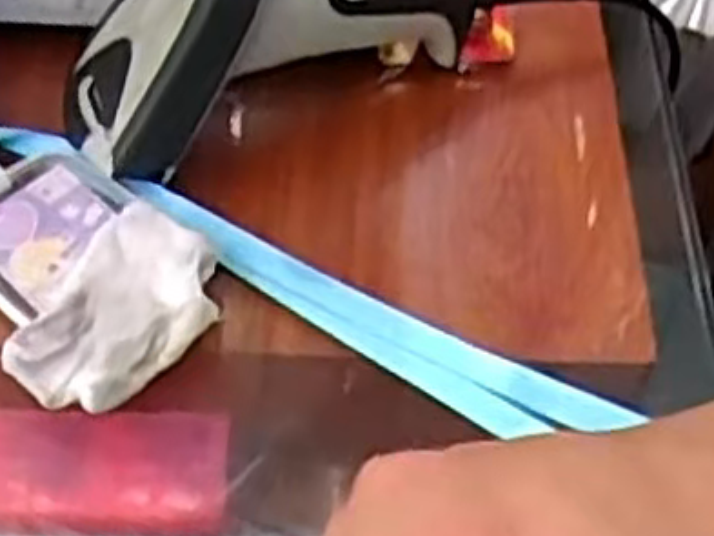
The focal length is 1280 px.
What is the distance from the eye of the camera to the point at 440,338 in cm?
51.2

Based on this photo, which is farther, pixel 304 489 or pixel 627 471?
pixel 304 489

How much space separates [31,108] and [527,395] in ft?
0.942

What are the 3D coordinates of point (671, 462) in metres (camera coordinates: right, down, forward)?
(0.054, 0.034, 0.228)

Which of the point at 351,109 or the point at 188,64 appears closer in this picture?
the point at 188,64

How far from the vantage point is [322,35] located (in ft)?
1.782

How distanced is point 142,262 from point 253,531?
120 mm

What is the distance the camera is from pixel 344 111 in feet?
2.033

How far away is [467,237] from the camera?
1.780 ft

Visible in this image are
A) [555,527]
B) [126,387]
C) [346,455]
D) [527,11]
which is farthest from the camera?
[527,11]

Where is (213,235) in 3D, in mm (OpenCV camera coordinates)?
(-59, -14, 528)

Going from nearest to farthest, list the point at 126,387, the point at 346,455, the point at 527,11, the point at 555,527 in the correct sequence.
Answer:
the point at 555,527, the point at 126,387, the point at 346,455, the point at 527,11

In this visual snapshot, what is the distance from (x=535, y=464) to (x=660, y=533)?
0.023 meters

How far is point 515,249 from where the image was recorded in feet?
1.787

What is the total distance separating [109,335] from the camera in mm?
481

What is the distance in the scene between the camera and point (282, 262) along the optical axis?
0.528 m

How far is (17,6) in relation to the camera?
1.845 ft

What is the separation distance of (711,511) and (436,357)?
289mm

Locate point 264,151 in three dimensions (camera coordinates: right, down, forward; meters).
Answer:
(-0.046, -0.058, 0.635)

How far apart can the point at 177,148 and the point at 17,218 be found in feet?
0.244

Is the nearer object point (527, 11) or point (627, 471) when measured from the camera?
point (627, 471)

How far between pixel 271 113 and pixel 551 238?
0.160 meters

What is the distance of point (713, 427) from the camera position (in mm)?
240
